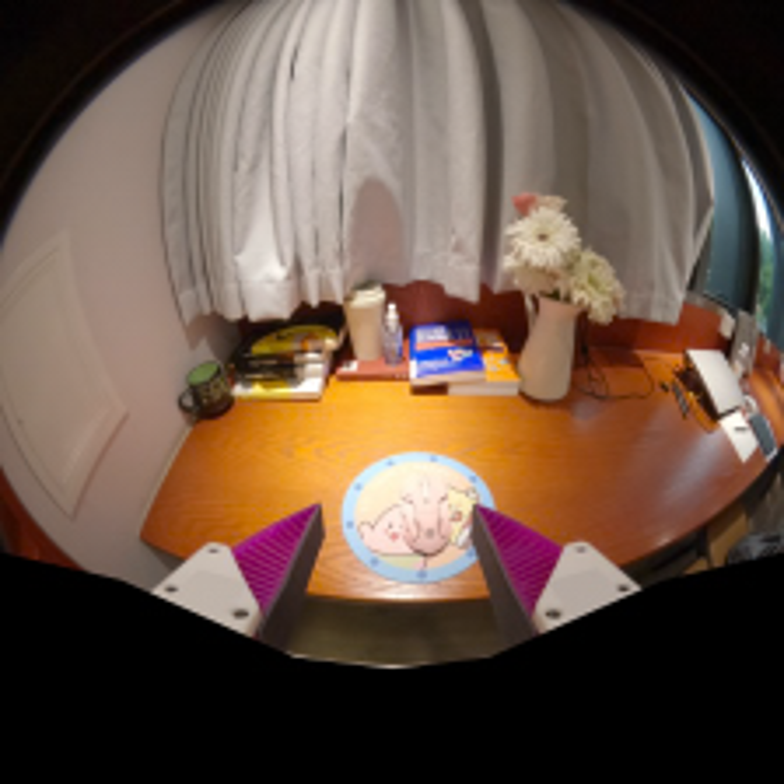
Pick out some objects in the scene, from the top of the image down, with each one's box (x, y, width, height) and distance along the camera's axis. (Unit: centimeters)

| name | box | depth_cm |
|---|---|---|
| pink flower | [511, 192, 28, 25] | 39.0 |
| white flower | [508, 206, 73, 67] | 37.8 |
| white flower | [570, 248, 53, 78] | 38.7 |
| white flower | [511, 266, 45, 28] | 43.5 |
| beige cup | [343, 284, 42, 76] | 58.2 |
| white flower vase | [518, 298, 63, 104] | 54.0 |
| clear plastic bottle | [382, 301, 20, 63] | 60.5 |
| blue book | [410, 322, 76, 63] | 63.6 |
| black cable | [574, 322, 80, 80] | 65.2 |
| orange book | [448, 329, 70, 67] | 58.1 |
| orange book | [336, 340, 74, 42] | 65.8 |
| dark green mug | [178, 360, 56, 60] | 54.7 |
| round blue placemat | [343, 452, 151, 132] | 41.7 |

